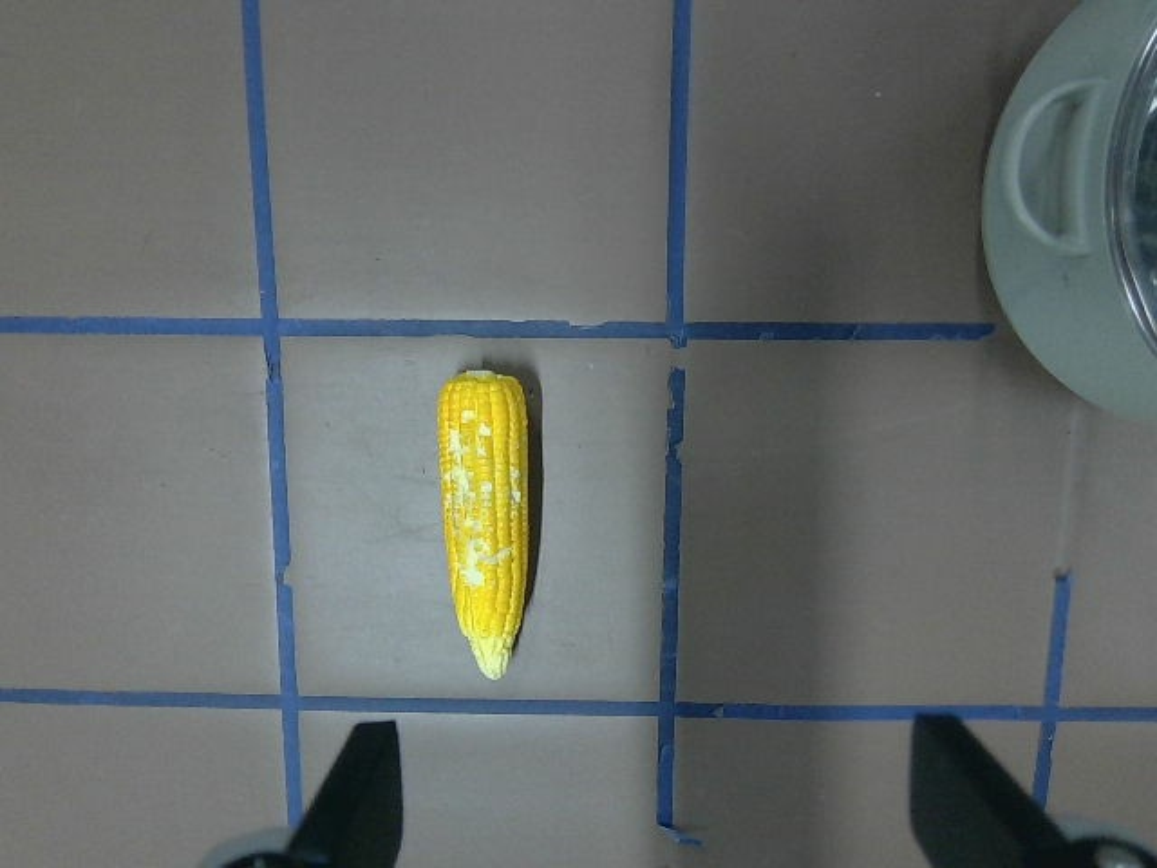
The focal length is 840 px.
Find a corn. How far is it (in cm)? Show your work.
Pixel: (479, 402)
Edges: (481, 371), (486, 676)
Size in the image = √((486 - 481)² + (676 - 371)²) = 305 px
Real size ≈ 18.6 cm
Depth = focal length × real size / size in the image = 840 × 18.6 / 305 = 51.2 cm
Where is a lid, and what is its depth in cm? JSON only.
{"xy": [1130, 136], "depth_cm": 35.6}
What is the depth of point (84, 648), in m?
0.533
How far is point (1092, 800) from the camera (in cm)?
53.7
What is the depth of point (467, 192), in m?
0.481
